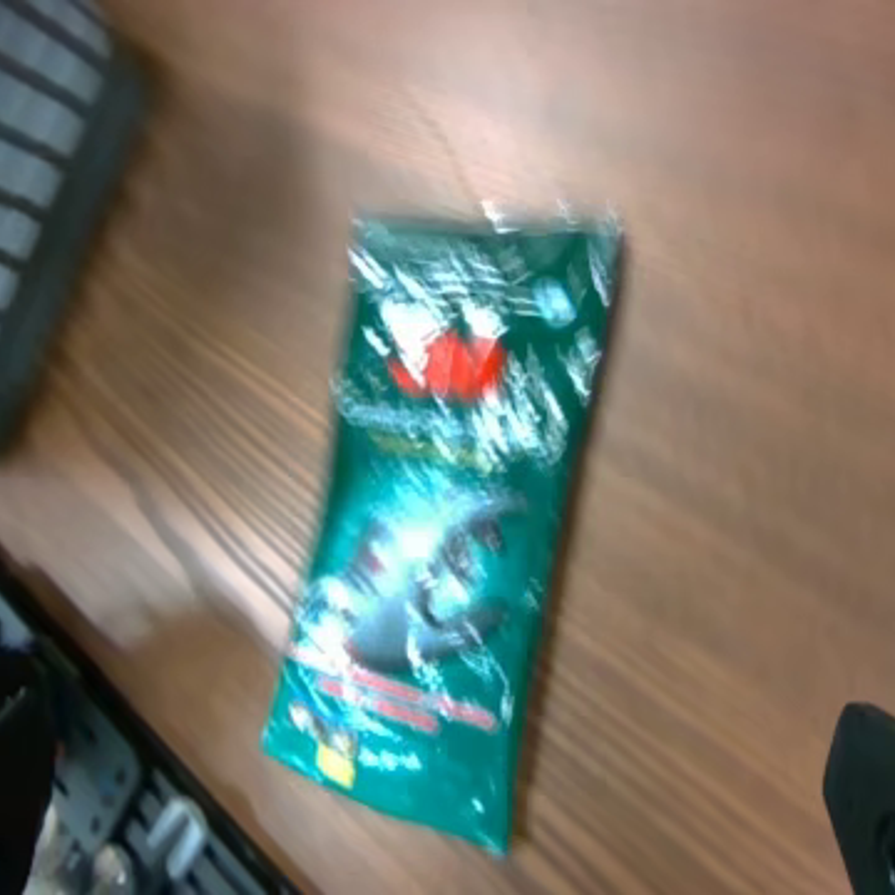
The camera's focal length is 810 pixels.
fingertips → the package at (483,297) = 0.320 meters
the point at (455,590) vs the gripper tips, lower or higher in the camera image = higher
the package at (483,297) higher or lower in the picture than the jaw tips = higher
